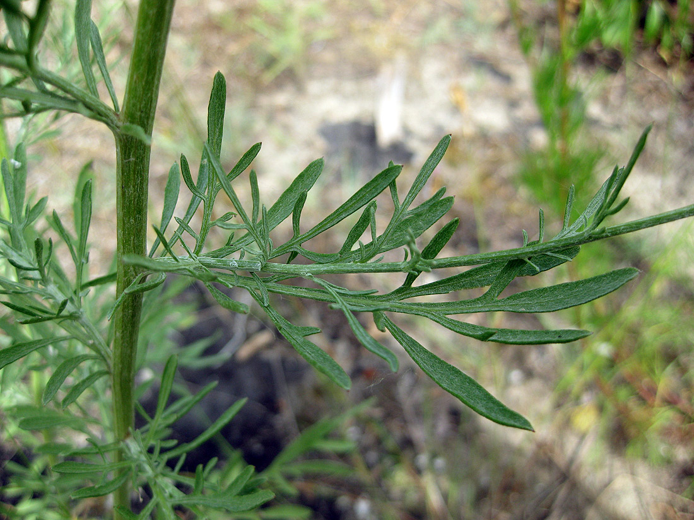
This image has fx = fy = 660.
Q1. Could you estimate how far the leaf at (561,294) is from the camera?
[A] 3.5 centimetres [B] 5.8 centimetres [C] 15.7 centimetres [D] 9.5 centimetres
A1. D

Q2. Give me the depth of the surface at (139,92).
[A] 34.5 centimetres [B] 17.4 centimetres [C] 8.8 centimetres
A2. C

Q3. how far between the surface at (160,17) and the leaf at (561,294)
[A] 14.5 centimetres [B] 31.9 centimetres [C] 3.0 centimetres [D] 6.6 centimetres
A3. D

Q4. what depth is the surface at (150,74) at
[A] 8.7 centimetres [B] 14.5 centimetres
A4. A

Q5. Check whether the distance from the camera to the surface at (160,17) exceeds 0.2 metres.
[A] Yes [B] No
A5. B

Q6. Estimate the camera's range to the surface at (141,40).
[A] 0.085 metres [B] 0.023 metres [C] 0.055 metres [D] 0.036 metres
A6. A

